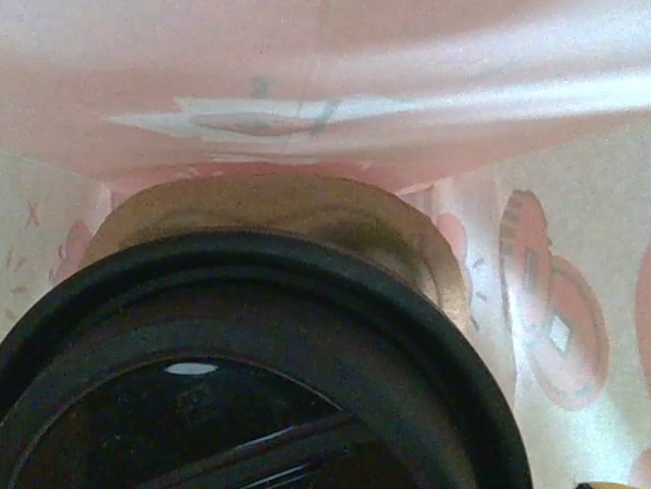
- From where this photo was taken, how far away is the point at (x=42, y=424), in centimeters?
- about 8 centimeters
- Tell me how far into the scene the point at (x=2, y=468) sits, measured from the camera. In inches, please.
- about 3 inches
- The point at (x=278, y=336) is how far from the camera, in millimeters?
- about 82 millimeters
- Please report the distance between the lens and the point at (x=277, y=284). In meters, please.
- about 0.10 meters
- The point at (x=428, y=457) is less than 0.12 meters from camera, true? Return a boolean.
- true
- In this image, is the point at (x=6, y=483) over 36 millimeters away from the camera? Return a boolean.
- true
